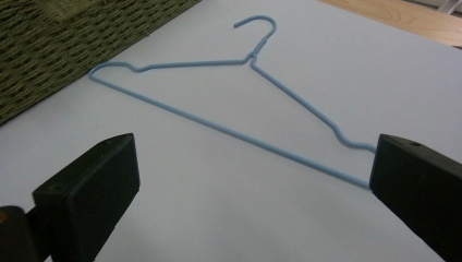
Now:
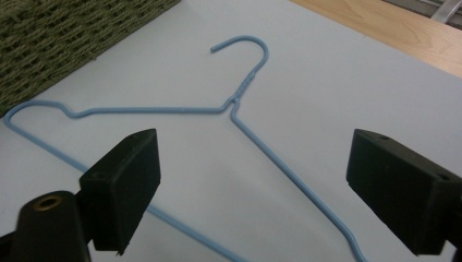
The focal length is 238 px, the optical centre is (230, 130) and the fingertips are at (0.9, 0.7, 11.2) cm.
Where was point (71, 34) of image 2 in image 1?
[135, 15]
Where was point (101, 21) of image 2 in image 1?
[155, 7]
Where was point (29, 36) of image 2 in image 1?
[110, 15]
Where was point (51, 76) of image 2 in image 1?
[119, 46]
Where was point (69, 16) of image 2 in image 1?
[135, 2]
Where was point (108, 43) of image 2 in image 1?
[157, 24]
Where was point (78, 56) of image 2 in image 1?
[138, 32]
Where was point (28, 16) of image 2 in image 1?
[112, 1]
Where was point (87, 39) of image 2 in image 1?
[144, 20]
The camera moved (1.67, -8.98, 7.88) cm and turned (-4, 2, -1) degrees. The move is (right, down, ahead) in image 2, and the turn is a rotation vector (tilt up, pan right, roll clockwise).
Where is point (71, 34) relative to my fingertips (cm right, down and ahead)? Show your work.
Match in image 1: (135, 15)
Lens distortion: small
With the camera's turn undone = (135, 15) rotated by (4, -2, 1) degrees = (124, -10)
Disparity in x = 124 - 71 = 53 px
Pixels from centre = 124 - 230 = -106 px
Depth = (focal length * move right - pixels from centre * move ahead) / disparity = (238 * 1.67 - (-106) * 7.88) / 53 = (397.46 - (-835.28)) / 53 = 1232.74 / 53 = 23.3 cm
Right of the camera ~ -15.8 cm
Down from the camera ~ -9.5 cm
From the fingertips = (right, down, depth) - fingertips = (-15.8, -9.5, 23.3) - (0.9, 0.7, 11.2) = (-16.7, -10.2, 12.1) cm
Between the fingers? no
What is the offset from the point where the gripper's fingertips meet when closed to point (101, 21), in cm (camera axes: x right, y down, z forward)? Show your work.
Match in image 1: (155, 7)
Lens distortion: small
With the camera's turn undone = (155, 7) rotated by (4, -2, 1) degrees = (145, -18)
Disparity in x = 145 - 101 = 44 px
Pixels from centre = 145 - 230 = -85 px
Depth = (focal length * move right - pixels from centre * move ahead) / disparity = (238 * 1.67 - (-85) * 7.88) / 44 = (397.46 - (-669.8)) / 44 = 1067.26 / 44 = 24.3 cm
Right of the camera ~ -13.3 cm
Down from the camera ~ -11.3 cm
From the fingertips = (right, down, depth) - fingertips = (-13.3, -11.3, 24.3) - (0.9, 0.7, 11.2) = (-14.2, -12.0, 13.1) cm
Between the fingers? no
